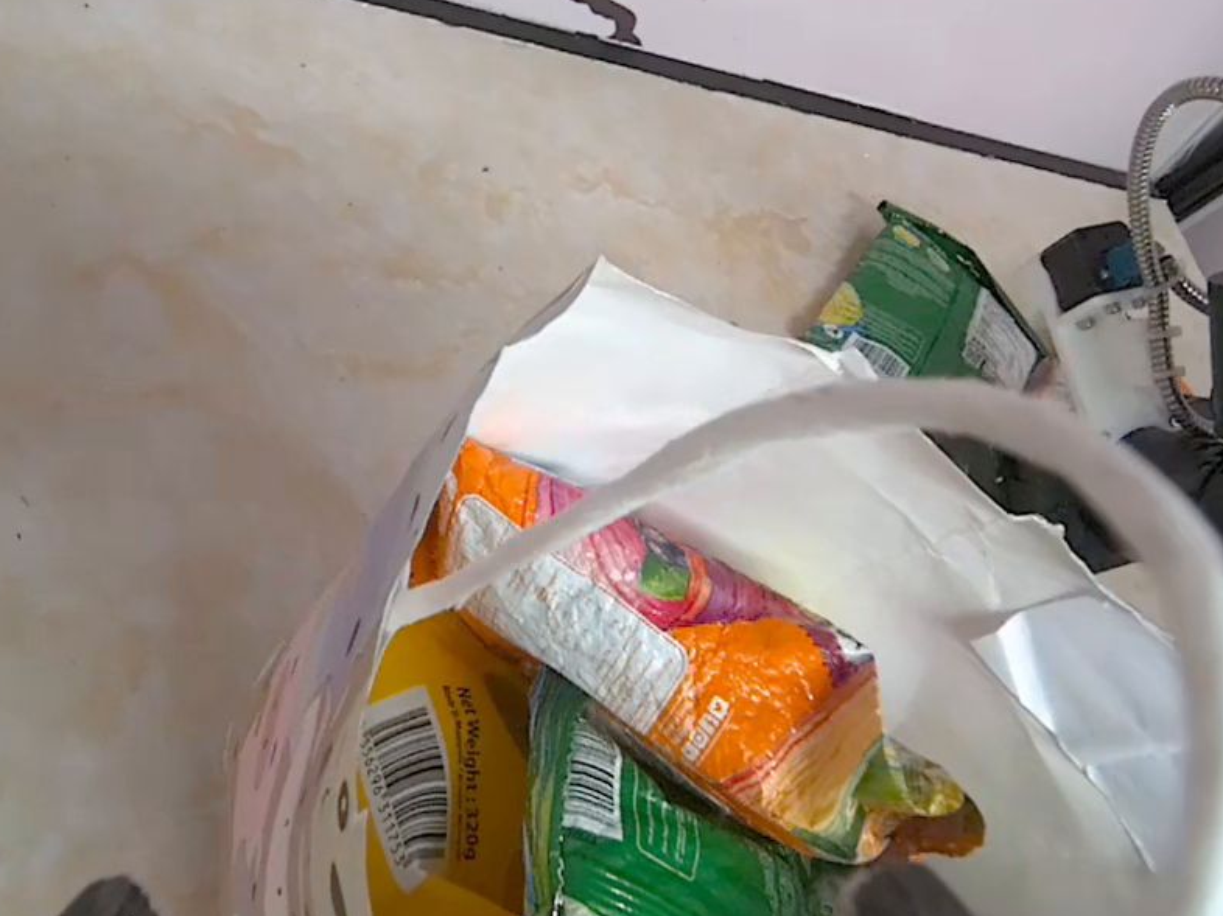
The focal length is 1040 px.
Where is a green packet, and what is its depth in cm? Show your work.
Position in the image: (925, 314)
Endpoints: (852, 272), (1030, 375)
Size in pixels = √((1030 - 852)² + (375 - 272)²) = 206 px
True size ≈ 12.7 cm
Distance = focal length × true size / size in pixels = 1040 × 12.7 / 206 = 64.1 cm
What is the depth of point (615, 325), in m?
0.19
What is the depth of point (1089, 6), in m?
0.74
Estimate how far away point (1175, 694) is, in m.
0.23
